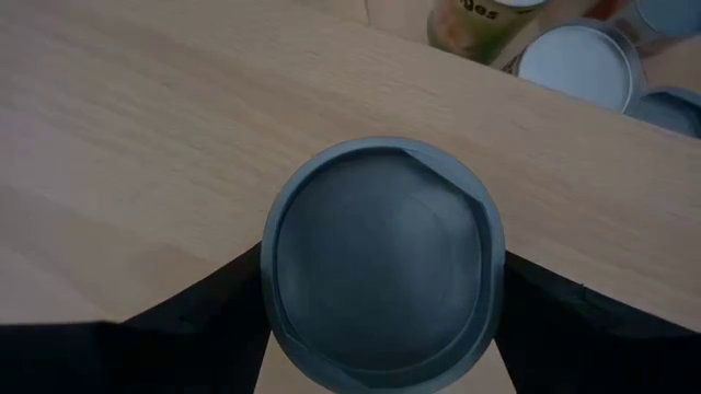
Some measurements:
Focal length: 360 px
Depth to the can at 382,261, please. 9.4 cm.
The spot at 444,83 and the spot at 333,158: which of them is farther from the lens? The spot at 444,83.
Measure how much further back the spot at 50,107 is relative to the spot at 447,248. 5.9 cm.
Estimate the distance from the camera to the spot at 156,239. 15.2 cm.
